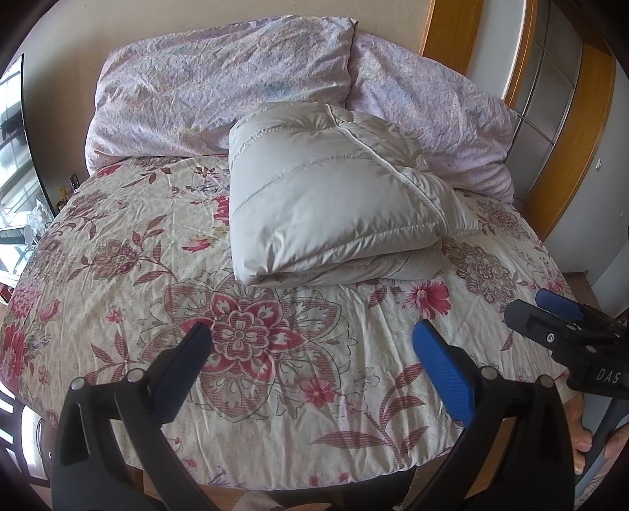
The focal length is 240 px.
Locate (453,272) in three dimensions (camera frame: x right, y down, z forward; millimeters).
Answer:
(205, 24, 312)

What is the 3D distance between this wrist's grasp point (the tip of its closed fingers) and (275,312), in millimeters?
112

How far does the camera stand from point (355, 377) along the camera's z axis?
0.646ft

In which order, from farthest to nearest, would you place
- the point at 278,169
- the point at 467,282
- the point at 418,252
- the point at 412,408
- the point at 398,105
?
the point at 398,105, the point at 467,282, the point at 418,252, the point at 278,169, the point at 412,408

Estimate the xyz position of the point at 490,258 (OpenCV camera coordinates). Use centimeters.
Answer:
(32.3, 0.3, 35.5)

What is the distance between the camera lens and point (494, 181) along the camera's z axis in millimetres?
511

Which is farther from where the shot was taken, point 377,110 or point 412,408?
point 377,110

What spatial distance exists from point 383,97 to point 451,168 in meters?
0.234

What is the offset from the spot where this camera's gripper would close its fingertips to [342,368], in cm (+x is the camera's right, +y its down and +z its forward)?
(2.7, 6.7, 7.1)

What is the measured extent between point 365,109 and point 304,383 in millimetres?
518

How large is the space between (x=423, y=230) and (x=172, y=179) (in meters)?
0.410

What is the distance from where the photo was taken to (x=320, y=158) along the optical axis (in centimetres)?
23.5

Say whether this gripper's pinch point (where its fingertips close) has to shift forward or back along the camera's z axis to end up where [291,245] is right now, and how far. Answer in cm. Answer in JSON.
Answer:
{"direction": "forward", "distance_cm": 7.3}

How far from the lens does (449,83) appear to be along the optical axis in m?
0.406

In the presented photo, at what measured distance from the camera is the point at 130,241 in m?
0.261

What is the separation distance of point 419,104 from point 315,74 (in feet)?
0.771

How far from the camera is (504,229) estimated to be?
44.7cm

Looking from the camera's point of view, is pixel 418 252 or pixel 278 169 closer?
pixel 278 169

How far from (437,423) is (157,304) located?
0.307 metres

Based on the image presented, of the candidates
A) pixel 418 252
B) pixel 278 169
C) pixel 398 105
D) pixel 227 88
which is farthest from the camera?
pixel 398 105

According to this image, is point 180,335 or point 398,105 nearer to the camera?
point 180,335

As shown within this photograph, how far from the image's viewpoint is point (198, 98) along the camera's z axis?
0.377 meters

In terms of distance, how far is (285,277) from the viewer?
0.757ft

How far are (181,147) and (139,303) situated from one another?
1.129 ft

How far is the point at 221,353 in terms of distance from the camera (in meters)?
0.195

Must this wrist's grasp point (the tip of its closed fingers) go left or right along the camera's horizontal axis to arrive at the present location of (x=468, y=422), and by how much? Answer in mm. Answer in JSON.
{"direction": "right", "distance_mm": 50}

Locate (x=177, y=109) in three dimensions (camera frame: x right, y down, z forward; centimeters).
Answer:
(-28.6, -30.7, 37.6)
